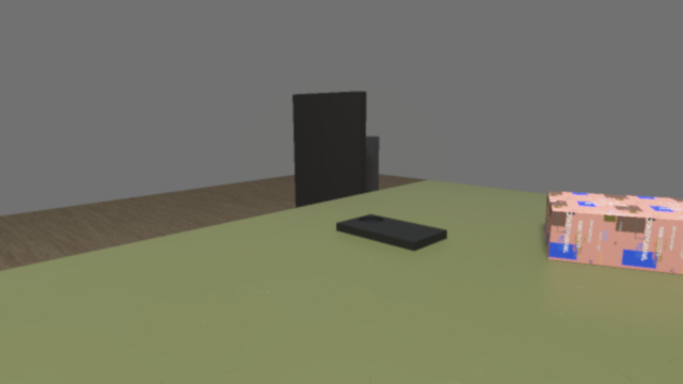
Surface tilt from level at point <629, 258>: 90°
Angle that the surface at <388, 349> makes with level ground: 0°
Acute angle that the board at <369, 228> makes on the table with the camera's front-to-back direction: 45°
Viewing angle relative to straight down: 80°
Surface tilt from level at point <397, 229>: 0°
